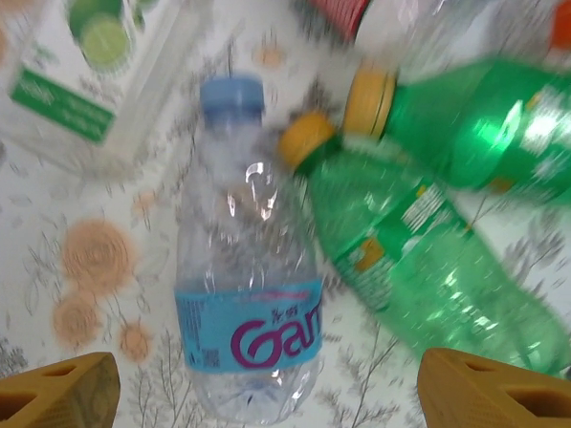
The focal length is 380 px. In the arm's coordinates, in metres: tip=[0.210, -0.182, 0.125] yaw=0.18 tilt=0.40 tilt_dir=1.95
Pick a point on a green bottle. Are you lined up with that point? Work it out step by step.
Green bottle: pixel (391, 233)
Going straight down, the gripper lands at: (282, 298)
Offset right in the image ≈ 0.046 m
Offset up in the image ≈ 0.029 m
Image right, in the arm's axes = (cos(yaw), sin(yaw)) = (cos(0.18), sin(0.18)) = (0.984, 0.179)
Image up, in the arm's axes = (-sin(yaw), cos(yaw)) = (-0.179, 0.984)
Move = offset right · image right + offset up · image up = 0.046 · (0.984, 0.179) + 0.029 · (-0.179, 0.984) = (0.040, 0.037) m
Target = tip + move = (0.210, -0.182) + (0.040, 0.037) = (0.250, -0.145) m
Length of the move = √(0.040² + 0.037²) = 0.054 m
Lined up (within 0.02 m)? 0.054 ≥ 0.02, so no
